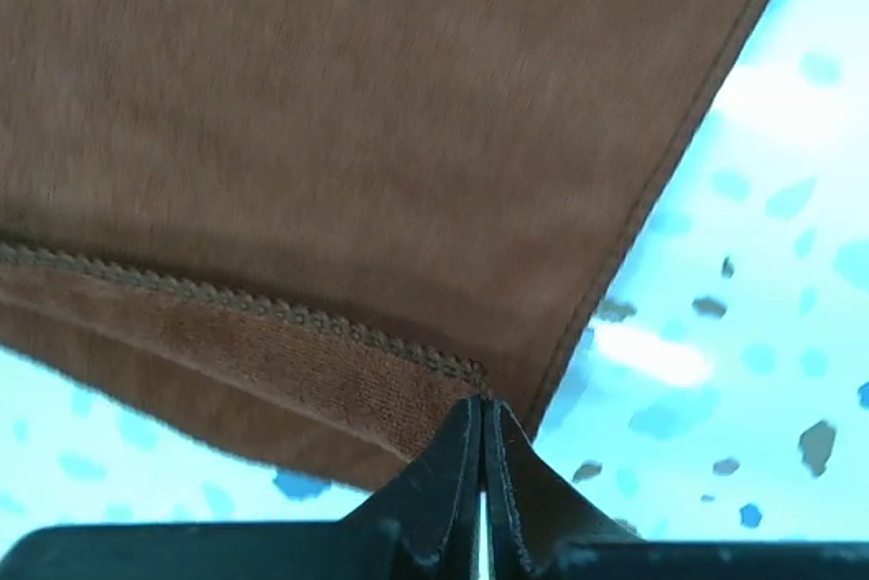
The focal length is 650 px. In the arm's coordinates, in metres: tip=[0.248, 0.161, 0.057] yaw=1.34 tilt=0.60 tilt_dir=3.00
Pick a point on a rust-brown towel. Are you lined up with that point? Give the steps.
Rust-brown towel: pixel (295, 188)
Where the gripper would land, going straight down: (493, 358)
Error right in the image ≈ -0.057 m
Error up in the image ≈ 0.048 m
Image right, in the arm's axes = (cos(yaw), sin(yaw)) = (cos(1.34), sin(1.34)) = (0.229, 0.973)
Image up, in the arm's axes = (-sin(yaw), cos(yaw)) = (-0.973, 0.229)
Move = error right × image right + error up × image up = -0.057 × (0.229, 0.973) + 0.048 × (-0.973, 0.229) = (-0.060, -0.044) m
Goal = tip + move = (0.248, 0.161) + (-0.060, -0.044) = (0.188, 0.117) m
Length of the move = √((-0.060)² + (-0.044)²) = 0.074 m
Lined up (within 0.02 m)? 0.074 ≥ 0.02, so no
